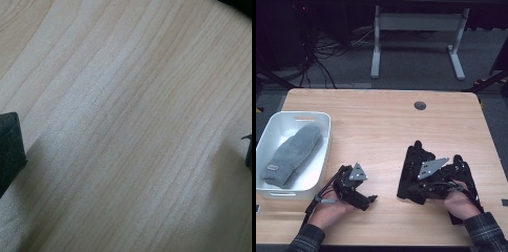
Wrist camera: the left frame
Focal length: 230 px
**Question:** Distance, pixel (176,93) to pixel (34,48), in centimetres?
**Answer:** I'd say 7.6 cm.

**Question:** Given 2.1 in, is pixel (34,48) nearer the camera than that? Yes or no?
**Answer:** no

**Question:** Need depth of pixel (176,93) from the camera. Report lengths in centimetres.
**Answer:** Roughly 10.9 cm from the viewpoint.

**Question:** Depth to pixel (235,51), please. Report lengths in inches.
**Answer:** Estimated at 4.7 in.

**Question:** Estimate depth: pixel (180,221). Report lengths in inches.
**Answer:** The camera is 3.4 in from pixel (180,221).

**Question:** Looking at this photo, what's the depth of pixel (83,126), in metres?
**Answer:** Somewhere near 0.101 m.

